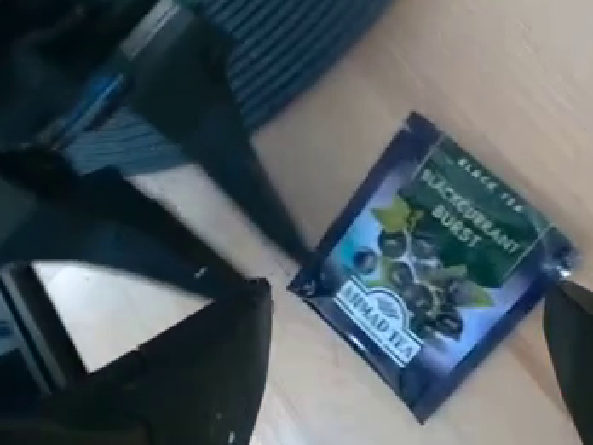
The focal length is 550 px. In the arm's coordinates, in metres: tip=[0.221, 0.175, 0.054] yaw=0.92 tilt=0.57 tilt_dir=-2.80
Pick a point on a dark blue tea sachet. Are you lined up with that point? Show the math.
Dark blue tea sachet: at (431, 260)
Going straight down, the gripper lands at: (489, 267)
Offset right in the image ≈ -0.016 m
Offset up in the image ≈ 0.001 m
Image right, in the arm's axes = (cos(yaw), sin(yaw)) = (cos(0.92), sin(0.92)) = (0.606, 0.796)
Image up, in the arm's axes = (-sin(yaw), cos(yaw)) = (-0.796, 0.606)
Move = offset right × image right + offset up × image up = -0.016 × (0.606, 0.796) + 0.001 × (-0.796, 0.606) = (-0.010, -0.012) m
New position = tip + move = (0.221, 0.175) + (-0.010, -0.012) = (0.211, 0.163) m
Length of the move = √((-0.010)² + (-0.012)²) = 0.016 m
Lined up (within 0.02 m)? 0.016 < 0.02, so yes
